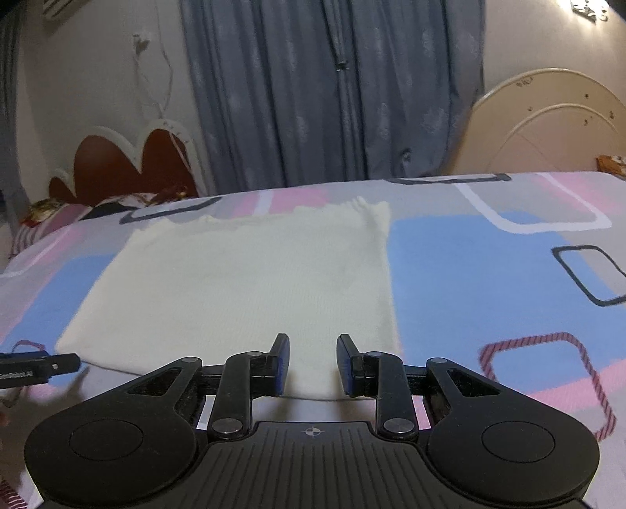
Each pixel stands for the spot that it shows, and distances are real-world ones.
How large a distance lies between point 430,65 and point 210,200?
3.538 ft

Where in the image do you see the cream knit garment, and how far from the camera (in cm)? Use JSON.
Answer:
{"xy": [243, 290], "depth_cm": 29.2}

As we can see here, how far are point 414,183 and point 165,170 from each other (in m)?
1.355

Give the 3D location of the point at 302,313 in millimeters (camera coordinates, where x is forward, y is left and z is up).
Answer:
(254, 8, -34)

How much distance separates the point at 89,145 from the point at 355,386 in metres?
1.986

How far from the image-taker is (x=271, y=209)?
0.446 m

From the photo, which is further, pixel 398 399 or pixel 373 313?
pixel 373 313

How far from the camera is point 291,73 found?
1027 mm

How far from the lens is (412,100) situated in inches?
39.38

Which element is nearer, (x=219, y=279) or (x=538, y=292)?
(x=538, y=292)

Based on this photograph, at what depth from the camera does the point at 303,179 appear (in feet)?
4.248

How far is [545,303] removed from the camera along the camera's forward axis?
8.22 inches

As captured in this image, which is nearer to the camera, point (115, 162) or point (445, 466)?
point (445, 466)

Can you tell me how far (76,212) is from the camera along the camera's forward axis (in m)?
1.198

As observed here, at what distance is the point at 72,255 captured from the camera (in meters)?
0.441

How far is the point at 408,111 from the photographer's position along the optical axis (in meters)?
1.029

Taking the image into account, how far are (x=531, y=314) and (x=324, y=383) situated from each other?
0.625ft

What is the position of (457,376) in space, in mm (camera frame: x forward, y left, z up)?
(80, -46, -32)
